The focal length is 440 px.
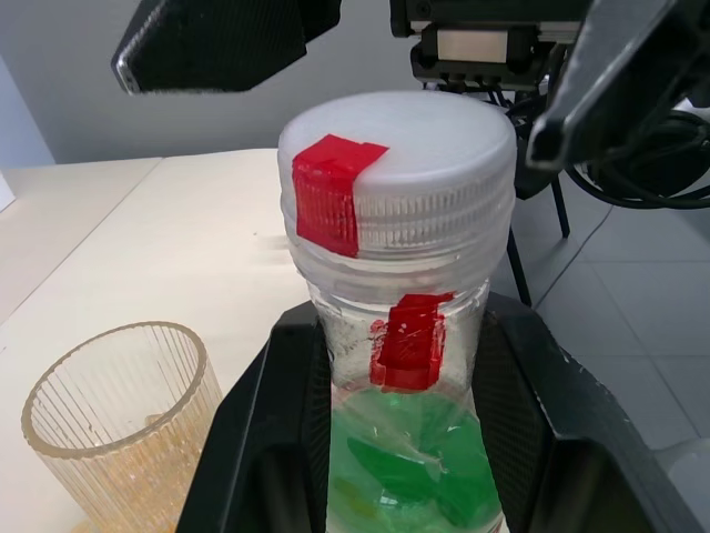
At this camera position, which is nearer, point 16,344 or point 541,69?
point 541,69

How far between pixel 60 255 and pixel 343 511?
0.462m

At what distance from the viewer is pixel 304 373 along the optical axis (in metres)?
0.067

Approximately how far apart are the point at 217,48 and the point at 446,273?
5.8cm

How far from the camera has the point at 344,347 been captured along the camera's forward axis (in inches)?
2.99

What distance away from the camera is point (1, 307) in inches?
14.89

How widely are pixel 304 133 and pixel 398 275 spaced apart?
0.026 metres

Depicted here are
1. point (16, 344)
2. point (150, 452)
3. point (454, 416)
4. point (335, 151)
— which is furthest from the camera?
point (16, 344)

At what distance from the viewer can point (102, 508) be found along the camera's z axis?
0.549ft

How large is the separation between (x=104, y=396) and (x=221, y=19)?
17.5 centimetres

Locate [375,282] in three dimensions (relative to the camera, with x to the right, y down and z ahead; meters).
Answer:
(0.003, 0.003, 0.063)

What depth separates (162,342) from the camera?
203 mm

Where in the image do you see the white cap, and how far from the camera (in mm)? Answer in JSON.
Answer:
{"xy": [398, 149], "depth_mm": 61}

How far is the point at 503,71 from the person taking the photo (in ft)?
0.366

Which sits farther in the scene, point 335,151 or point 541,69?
point 541,69

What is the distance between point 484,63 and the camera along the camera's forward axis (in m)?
0.113

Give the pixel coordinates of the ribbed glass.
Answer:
[118, 428]

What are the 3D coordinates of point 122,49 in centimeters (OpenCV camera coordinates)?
(-3.6, -3.3, 6.7)

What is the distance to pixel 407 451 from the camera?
0.294 feet
